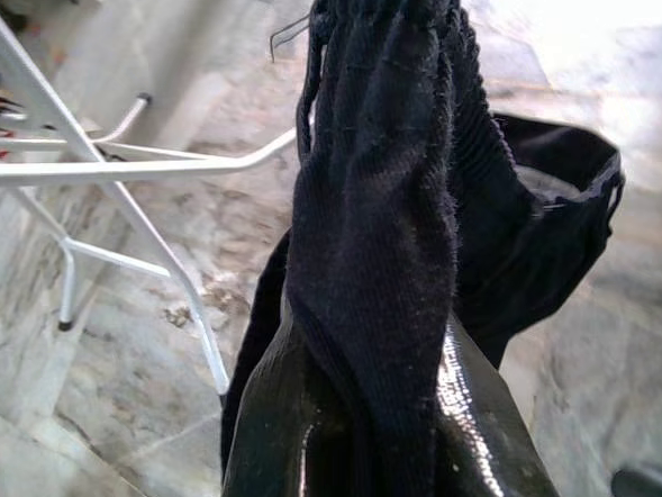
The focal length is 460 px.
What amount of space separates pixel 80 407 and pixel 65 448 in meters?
0.088

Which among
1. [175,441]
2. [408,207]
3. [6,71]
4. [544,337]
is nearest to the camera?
[408,207]

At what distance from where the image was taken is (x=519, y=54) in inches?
32.33

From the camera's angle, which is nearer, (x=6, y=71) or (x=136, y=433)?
(x=6, y=71)

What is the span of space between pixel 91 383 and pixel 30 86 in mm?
710

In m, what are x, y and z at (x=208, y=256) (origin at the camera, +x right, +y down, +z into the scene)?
(-0.259, 0.017, 0.964)

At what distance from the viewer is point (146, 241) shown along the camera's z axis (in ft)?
2.328

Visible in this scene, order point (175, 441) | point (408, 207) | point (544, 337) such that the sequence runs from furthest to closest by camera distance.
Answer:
point (175, 441) → point (544, 337) → point (408, 207)

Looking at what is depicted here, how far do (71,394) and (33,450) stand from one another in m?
0.154

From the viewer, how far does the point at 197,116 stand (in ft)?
3.556

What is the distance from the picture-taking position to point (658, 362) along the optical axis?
0.617m

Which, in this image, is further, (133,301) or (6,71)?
(133,301)

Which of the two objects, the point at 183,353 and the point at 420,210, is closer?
the point at 420,210

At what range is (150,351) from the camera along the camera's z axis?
0.961m

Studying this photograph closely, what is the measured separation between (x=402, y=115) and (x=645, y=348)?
2.365 feet

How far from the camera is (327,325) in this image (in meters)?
0.060

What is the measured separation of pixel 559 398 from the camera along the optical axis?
65.1 centimetres

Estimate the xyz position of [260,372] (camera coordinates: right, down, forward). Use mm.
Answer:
(-10, 17, 64)

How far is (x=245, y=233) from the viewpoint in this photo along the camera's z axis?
3.093 feet

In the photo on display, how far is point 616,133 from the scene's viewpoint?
0.721 metres

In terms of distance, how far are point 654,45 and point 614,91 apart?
3.87 inches

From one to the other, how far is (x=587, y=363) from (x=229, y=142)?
80.8cm

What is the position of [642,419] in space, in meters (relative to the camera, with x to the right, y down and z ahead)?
(0.419, 0.231, 0.607)
